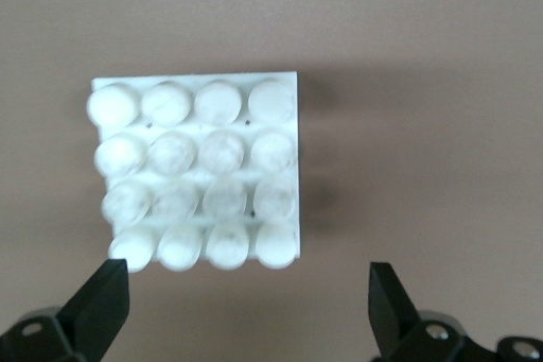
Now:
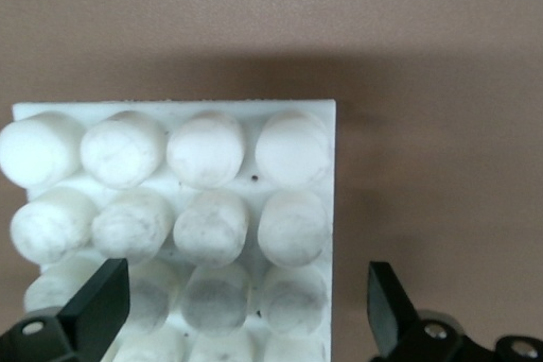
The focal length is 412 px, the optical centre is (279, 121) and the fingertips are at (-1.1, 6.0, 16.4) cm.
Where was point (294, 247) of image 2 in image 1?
[273, 160]
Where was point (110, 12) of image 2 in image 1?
[155, 17]
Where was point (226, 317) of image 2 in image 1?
[232, 208]
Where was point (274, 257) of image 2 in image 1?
[261, 168]
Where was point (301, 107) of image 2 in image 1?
[276, 76]
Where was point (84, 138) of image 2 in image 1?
[144, 96]
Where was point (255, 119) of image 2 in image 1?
[247, 85]
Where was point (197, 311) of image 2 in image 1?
[214, 203]
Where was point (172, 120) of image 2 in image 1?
[195, 86]
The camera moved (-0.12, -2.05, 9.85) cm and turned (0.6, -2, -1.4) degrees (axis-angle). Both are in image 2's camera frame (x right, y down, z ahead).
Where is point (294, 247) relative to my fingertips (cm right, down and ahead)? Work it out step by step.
In image 1: (273, 160)
Lens distortion: small
Corrected for the turn = (273, 160) rotated by (-0.6, 2, 1.4) degrees = (286, 164)
Parallax in y = 164 - 247 = -83 px
Pixels from centre = 164 - 121 = 43 px
Depth = (focal length * move down - pixels from centre * move ahead) / parallax = (412 * (-2.05) - 43 * 9.85) / (-83) = (-844.6 - 423.55) / (-83) = -1268.15 / (-83) = 15.3 cm
Right of the camera = (x - centre x) * depth / focal length = (294 - 279) * 15.3 / 412 = 0.6 cm
Down from the camera = (y - centre y) * depth / focal length = (247 - 121) * 15.3 / 412 = 4.7 cm
From the fingertips = (right, down, depth) - fingertips = (0.6, 4.7, 15.3) - (-1.1, 6.0, 16.4) = (1.7, -1.3, -1.1) cm
Between the fingers? maybe
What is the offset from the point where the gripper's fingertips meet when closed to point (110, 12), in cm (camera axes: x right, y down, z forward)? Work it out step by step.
In image 1: (155, 17)
Lens distortion: small
Corrected for the turn = (155, 17) rotated by (-0.6, 2, 1.4) degrees = (173, 20)
Parallax in x = 173 - 110 = 63 px
Pixels from centre = 173 - 279 = -106 px
Depth = (focal length * move right - pixels from centre * move ahead) / parallax = (412 * (-0.12) - (-106) * 9.85) / 63 = (-49.44 - (-1044.1)) / 63 = 994.66 / 63 = 15.8 cm
Right of the camera = (x - centre x) * depth / focal length = (110 - 279) * 15.8 / 412 = -6.5 cm
Down from the camera = (y - centre y) * depth / focal length = (12 - 121) * 15.8 / 412 = -4.2 cm
From the fingertips = (right, down, depth) - fingertips = (-6.5, -4.2, 15.8) - (-1.1, 6.0, 16.4) = (-5.4, -10.2, -0.6) cm
Between the fingers? no
